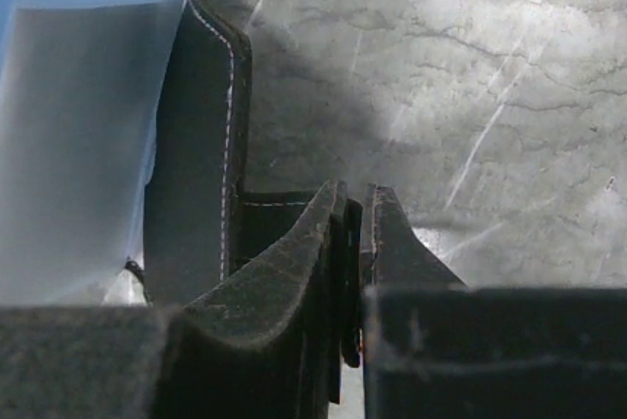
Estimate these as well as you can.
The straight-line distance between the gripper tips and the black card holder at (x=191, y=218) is 45 millimeters.
